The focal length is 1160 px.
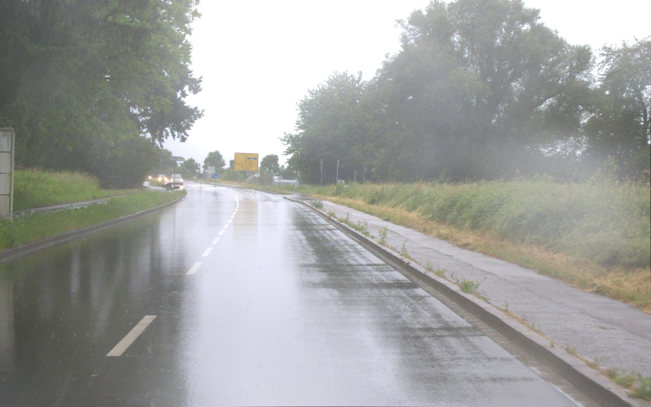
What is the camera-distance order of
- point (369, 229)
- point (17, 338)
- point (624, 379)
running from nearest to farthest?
point (624, 379)
point (17, 338)
point (369, 229)

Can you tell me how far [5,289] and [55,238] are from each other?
173 cm

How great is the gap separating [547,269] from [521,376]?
9.96m

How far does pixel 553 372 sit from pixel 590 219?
13.5 meters

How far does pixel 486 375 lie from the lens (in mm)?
9415

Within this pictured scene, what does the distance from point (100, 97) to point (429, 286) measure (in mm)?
29402

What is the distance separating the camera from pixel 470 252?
23.9 meters

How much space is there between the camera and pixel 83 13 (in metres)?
28.3

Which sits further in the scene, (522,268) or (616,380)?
(522,268)

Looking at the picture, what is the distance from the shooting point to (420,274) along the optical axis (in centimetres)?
1918

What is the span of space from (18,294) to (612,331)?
59.5 ft

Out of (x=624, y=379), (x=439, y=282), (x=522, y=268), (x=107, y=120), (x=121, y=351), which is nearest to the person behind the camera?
(x=624, y=379)

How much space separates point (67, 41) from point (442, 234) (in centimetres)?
1103

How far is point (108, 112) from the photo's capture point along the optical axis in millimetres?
46565

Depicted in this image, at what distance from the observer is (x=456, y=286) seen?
16053 mm

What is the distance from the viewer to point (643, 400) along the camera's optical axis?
7.53 metres

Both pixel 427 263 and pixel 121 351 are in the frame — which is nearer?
pixel 121 351

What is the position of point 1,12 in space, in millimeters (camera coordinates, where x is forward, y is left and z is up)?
(31017, 8601, 4953)

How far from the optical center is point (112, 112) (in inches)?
1783

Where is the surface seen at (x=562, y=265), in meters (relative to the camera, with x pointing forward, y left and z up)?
(18.77, -3.87, -1.06)

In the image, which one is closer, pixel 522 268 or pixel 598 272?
pixel 598 272

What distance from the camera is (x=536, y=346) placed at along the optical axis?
34.2 feet

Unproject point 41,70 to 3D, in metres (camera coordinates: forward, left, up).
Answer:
(26.50, 6.43, 2.91)
